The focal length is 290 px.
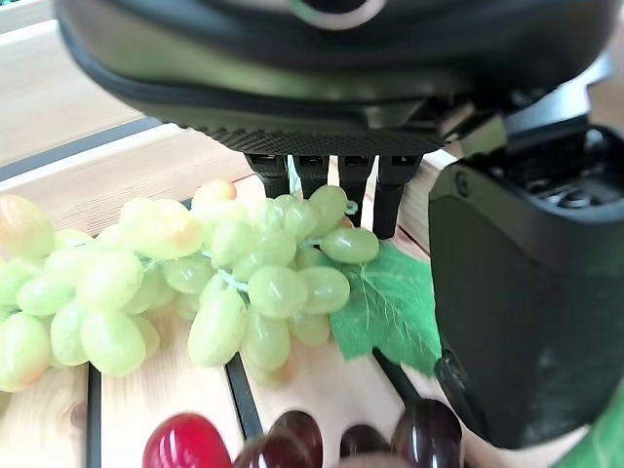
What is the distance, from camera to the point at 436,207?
7.6 cm

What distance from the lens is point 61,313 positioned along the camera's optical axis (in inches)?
5.18

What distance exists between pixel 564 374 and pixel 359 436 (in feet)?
0.27

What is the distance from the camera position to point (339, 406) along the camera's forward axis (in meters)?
0.14

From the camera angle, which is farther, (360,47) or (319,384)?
(319,384)

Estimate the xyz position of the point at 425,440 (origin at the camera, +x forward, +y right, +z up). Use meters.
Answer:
(0.098, 0.032, -0.065)

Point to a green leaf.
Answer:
[389,303]

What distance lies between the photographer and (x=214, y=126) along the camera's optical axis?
0.06 meters

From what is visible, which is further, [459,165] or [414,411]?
[414,411]

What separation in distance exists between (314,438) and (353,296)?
0.200ft

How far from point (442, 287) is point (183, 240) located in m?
0.11

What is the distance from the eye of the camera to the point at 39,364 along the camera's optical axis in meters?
0.13

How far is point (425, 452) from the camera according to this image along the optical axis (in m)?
0.10

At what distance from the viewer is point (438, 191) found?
0.07m

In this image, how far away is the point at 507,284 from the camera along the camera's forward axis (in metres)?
0.06

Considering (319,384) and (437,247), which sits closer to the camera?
(437,247)

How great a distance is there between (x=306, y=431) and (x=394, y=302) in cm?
7.0

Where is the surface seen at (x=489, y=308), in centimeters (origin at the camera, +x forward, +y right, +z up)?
(6.7, 3.6, -1.5)

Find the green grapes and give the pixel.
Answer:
(244, 284)
